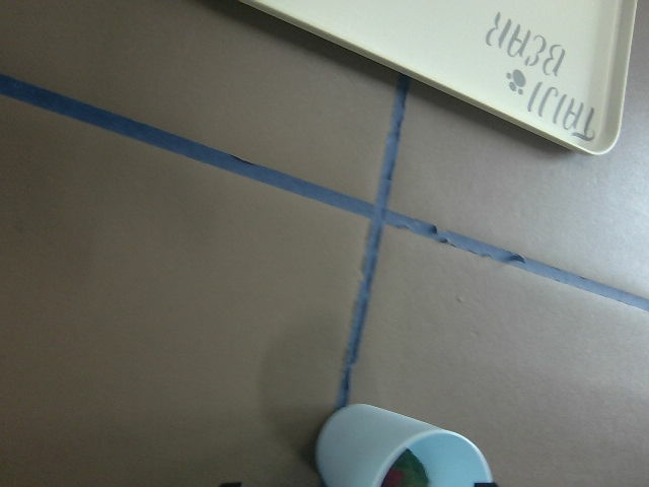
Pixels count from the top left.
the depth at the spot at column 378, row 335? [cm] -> 32.0 centimetres
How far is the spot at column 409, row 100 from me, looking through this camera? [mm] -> 333 millimetres
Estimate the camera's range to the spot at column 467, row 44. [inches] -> 13.9 inches
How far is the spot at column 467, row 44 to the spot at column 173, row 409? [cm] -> 32.3 centimetres
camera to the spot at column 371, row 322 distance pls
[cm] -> 31.8 centimetres
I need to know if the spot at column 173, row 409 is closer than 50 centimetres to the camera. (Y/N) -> Y
